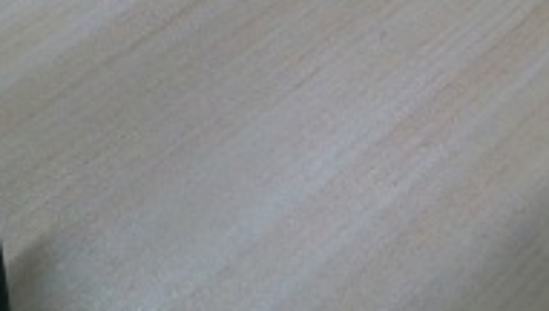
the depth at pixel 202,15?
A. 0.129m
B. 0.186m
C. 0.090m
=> A
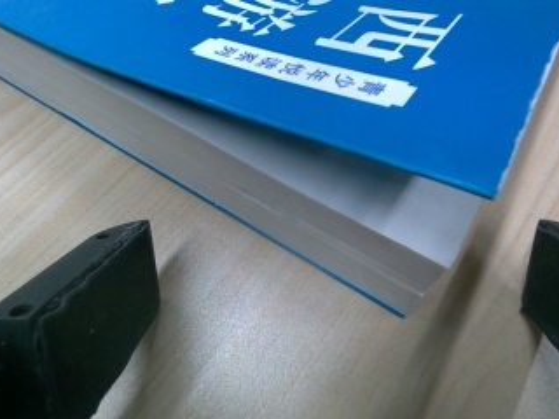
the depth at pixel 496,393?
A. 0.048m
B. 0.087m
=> B
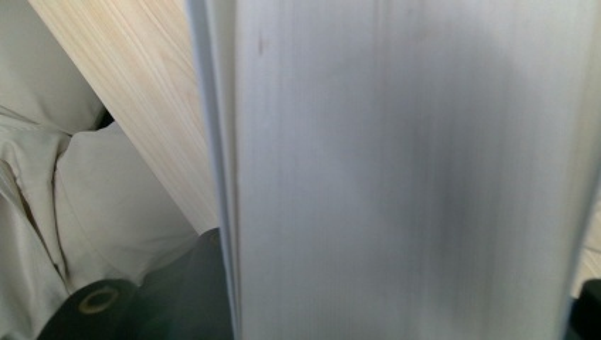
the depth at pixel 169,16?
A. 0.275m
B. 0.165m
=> A
